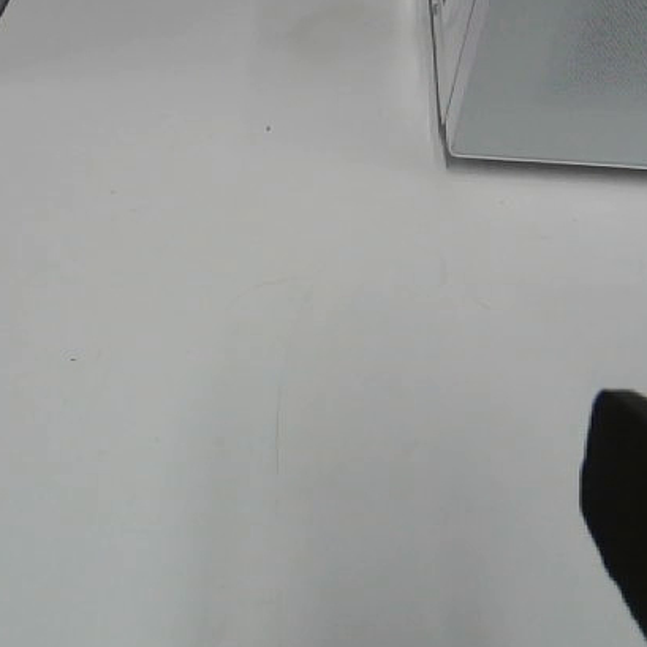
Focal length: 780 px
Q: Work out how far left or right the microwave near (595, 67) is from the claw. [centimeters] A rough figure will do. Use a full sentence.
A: Measured left/right from the fingertips, the microwave near (595, 67) sits 19 centimeters right.
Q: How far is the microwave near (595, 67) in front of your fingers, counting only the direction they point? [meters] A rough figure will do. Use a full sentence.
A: The along-axis distance from the fingertips to the microwave near (595, 67) works out to 0.37 meters.
